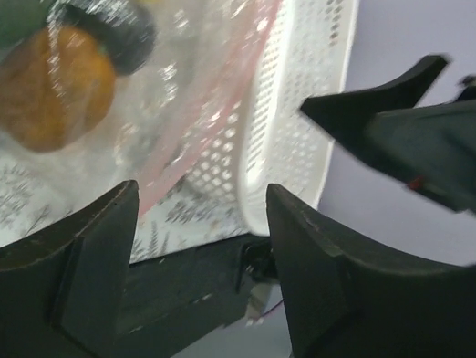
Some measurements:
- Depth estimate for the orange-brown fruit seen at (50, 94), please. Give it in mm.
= 178
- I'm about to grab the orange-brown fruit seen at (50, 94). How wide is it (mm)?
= 67
